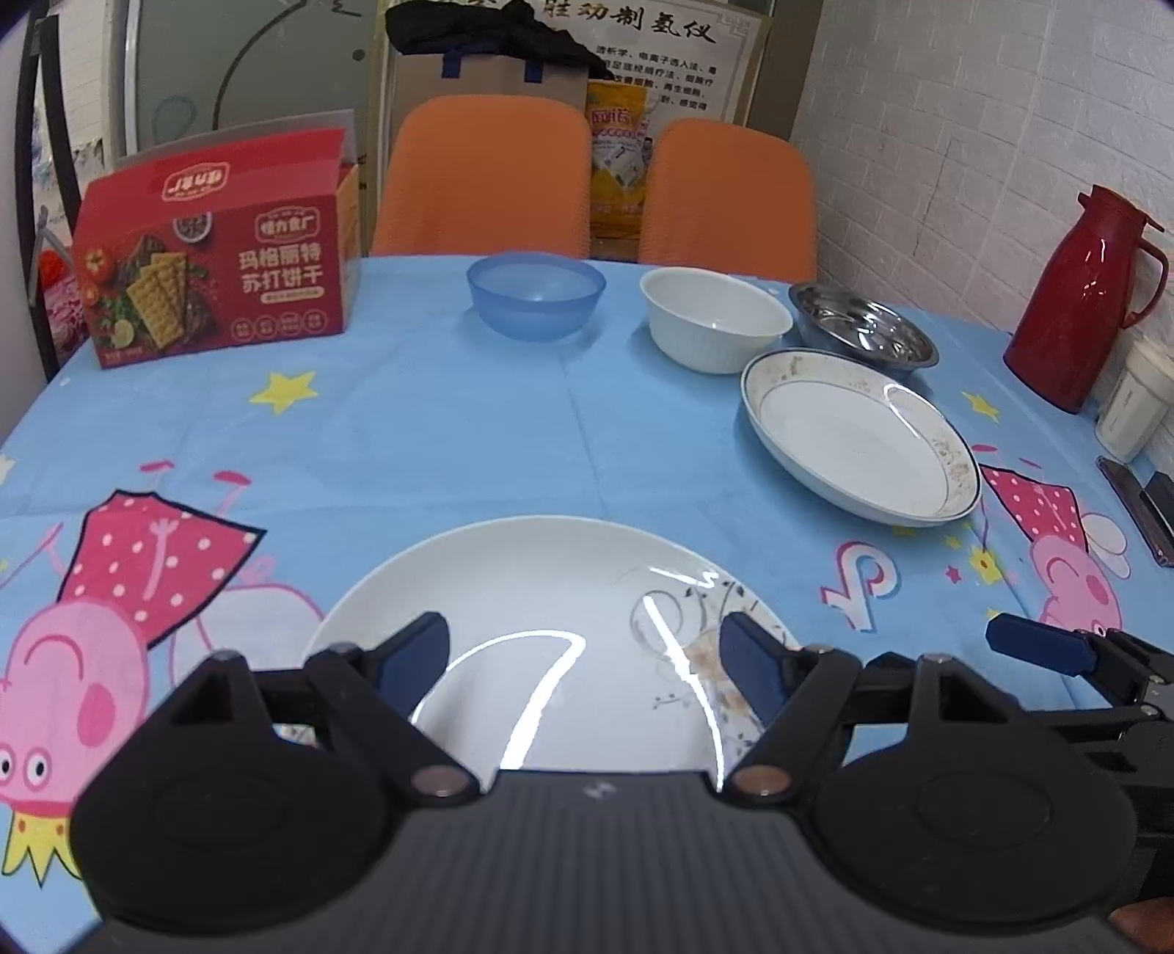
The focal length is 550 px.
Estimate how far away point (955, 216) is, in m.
0.74
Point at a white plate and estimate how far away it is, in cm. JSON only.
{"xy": [850, 432], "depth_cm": 35.9}
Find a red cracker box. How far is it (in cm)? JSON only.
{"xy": [226, 243], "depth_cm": 27.9}
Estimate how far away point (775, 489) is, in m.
0.30
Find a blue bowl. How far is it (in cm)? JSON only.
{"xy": [560, 303], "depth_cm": 34.3}
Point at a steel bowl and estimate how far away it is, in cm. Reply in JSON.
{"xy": [853, 316], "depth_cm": 45.5}
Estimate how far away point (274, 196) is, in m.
0.28
